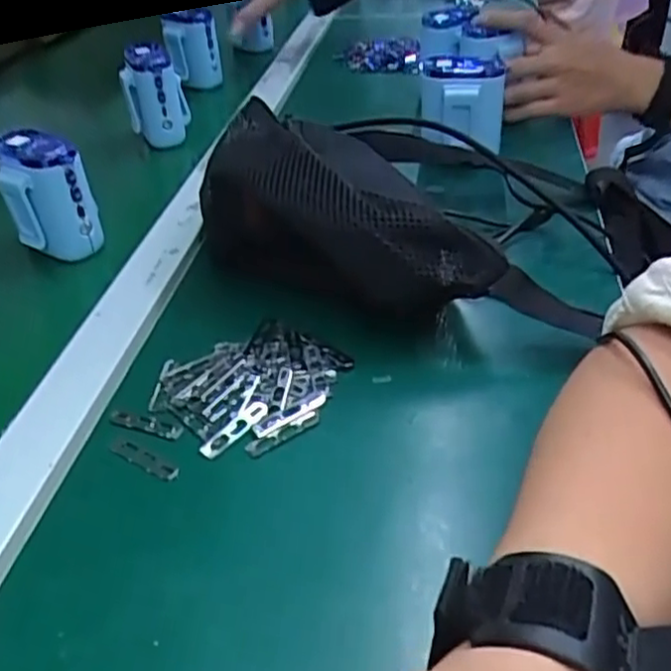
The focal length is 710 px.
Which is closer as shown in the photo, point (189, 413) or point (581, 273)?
point (189, 413)

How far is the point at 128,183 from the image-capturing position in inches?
29.31

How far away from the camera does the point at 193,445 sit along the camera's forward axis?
1.202ft

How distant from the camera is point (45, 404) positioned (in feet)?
1.29

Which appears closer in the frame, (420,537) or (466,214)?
(420,537)

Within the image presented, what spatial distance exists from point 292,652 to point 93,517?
0.12 m

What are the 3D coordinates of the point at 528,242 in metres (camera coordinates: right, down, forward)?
(0.142, -0.068, 0.521)

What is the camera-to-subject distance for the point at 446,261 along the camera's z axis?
0.40m

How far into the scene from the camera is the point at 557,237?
516 millimetres

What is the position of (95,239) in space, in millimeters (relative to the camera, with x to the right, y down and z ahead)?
(-180, -72, 534)

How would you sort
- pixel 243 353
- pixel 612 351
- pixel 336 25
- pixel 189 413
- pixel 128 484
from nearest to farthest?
1. pixel 612 351
2. pixel 128 484
3. pixel 189 413
4. pixel 243 353
5. pixel 336 25

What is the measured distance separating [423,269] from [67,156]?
0.908 ft

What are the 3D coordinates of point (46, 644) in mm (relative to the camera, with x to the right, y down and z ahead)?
(-116, 124, 285)

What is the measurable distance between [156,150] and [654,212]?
21.59 inches

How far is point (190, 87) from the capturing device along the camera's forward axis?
845 millimetres

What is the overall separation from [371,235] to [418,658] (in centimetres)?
21.9

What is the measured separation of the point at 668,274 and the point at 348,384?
0.18m

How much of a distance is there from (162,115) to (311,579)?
518mm

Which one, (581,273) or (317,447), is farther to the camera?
(581,273)

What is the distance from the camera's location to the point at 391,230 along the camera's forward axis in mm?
395

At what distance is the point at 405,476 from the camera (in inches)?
13.50

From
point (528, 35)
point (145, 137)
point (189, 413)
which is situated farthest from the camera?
point (145, 137)

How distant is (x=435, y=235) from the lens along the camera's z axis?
1.301ft
